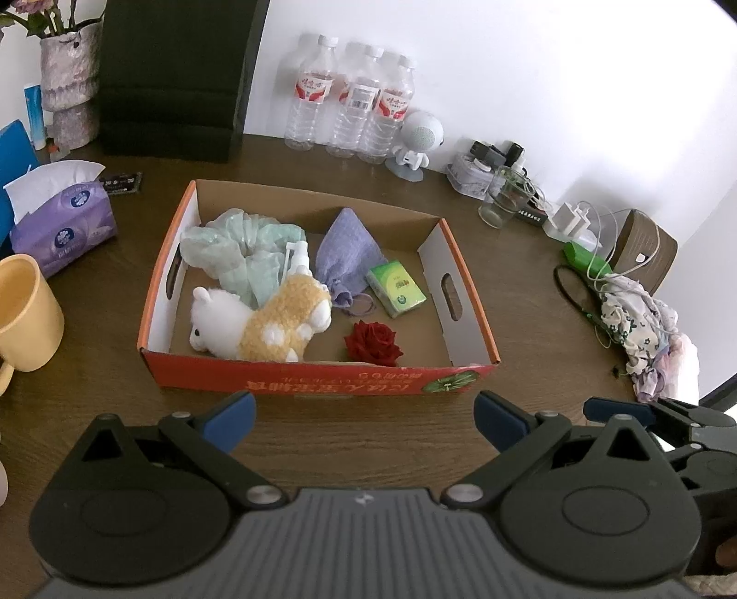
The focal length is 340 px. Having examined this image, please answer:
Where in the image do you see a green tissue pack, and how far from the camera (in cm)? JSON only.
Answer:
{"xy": [397, 288], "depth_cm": 41.6}

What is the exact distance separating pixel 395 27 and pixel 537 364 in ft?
1.992

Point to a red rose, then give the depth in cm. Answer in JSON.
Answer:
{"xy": [373, 344], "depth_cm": 34.5}

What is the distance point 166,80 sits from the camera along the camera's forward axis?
1.200 ft

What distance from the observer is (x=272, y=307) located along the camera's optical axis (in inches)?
11.60

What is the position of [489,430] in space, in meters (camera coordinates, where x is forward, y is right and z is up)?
(0.117, 0.046, -0.045)

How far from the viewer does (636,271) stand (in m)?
0.820

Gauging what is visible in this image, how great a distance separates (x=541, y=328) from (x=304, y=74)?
0.577 metres

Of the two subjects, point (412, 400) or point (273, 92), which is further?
point (273, 92)

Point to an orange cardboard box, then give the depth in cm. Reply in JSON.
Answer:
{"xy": [317, 380], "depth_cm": 29.3}

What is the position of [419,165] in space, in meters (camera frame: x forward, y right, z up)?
(0.659, 0.110, 0.296)

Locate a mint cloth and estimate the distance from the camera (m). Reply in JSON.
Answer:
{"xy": [240, 252], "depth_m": 0.345}

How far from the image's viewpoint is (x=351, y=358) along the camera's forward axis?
1.191ft

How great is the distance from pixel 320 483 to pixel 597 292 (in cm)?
68.5

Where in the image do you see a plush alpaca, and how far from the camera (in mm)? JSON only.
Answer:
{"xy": [262, 325], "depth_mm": 286}

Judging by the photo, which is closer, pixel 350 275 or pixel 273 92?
pixel 350 275

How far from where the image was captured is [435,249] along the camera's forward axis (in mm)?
467

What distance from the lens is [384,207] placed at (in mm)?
436

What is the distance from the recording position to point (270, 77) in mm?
506

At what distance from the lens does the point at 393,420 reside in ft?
1.115

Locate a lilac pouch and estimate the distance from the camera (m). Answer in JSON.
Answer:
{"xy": [349, 255], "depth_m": 0.390}

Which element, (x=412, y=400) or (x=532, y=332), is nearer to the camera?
(x=412, y=400)

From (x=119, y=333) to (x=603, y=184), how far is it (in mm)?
1122
